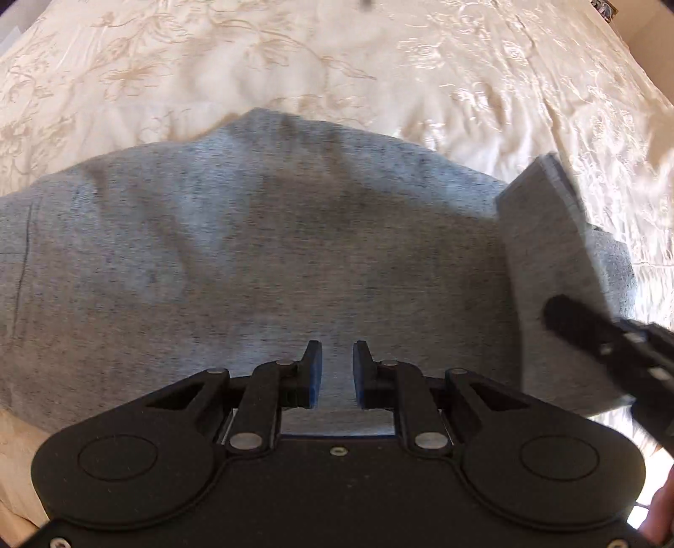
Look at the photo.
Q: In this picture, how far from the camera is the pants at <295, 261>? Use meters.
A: 0.178 meters
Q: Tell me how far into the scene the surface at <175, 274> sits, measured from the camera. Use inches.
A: 6.2 inches
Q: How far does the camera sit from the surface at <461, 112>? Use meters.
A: 0.252 meters
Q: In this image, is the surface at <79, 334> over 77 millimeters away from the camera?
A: yes
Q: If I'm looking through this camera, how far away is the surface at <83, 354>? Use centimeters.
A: 14.2 centimeters
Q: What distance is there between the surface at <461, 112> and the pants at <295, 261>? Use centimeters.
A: 21.4 centimeters
